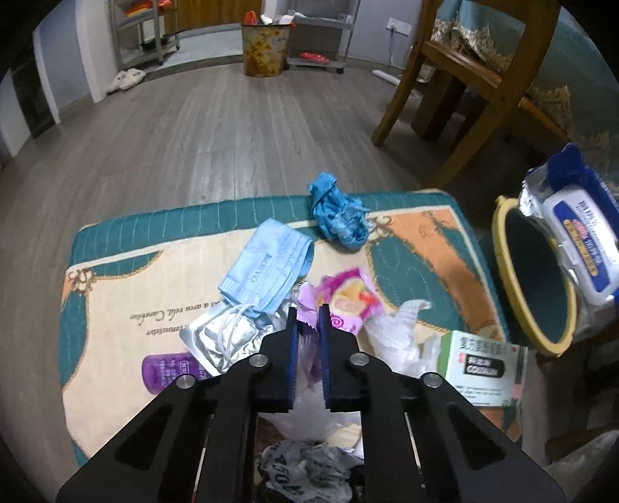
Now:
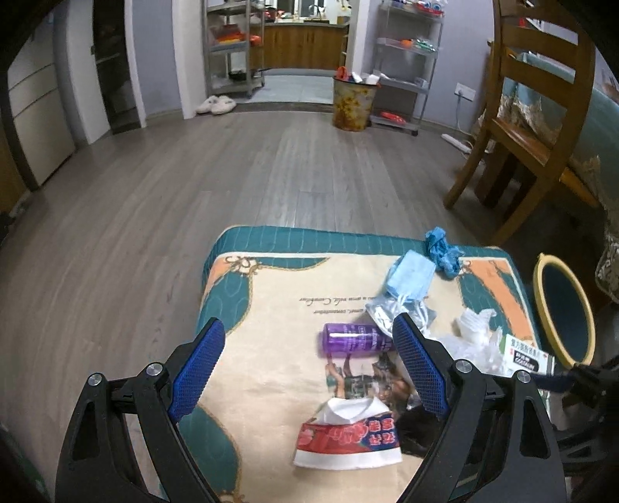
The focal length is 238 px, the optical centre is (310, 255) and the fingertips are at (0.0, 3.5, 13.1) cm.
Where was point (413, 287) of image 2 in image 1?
[266, 287]
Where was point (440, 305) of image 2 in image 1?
[335, 297]
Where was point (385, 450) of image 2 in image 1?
out of view
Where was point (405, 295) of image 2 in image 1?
[250, 303]
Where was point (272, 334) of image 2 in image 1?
[101, 370]
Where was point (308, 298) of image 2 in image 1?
[138, 314]
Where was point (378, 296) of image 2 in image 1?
[220, 301]
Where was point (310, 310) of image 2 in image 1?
[141, 332]
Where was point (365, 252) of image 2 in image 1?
[212, 231]
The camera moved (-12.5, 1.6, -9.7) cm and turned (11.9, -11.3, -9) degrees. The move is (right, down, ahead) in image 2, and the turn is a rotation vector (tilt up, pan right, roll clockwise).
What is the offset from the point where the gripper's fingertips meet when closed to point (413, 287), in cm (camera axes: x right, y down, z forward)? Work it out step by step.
In image 1: (266, 287)
Lens distortion: too large to triangulate
Depth by eye ≈ 25.6 cm
Right of the camera ≈ 12.0 cm
Down from the camera ≈ 3.7 cm
Offset = (right, down, depth) - fingertips = (12.0, 3.7, 25.6) - (0.0, 3.5, 13.1) = (12.0, 0.2, 12.5) cm
Between the fingers? no
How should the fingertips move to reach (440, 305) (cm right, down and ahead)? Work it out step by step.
In image 1: (335, 297)
Lens distortion: too large to triangulate
Depth by eye ≈ 28.2 cm
Right of the camera ≈ 17.6 cm
Down from the camera ≈ 6.7 cm
Offset = (right, down, depth) - fingertips = (17.6, 6.7, 28.2) - (0.0, 3.5, 13.1) = (17.6, 3.2, 15.1) cm
Between the fingers? no
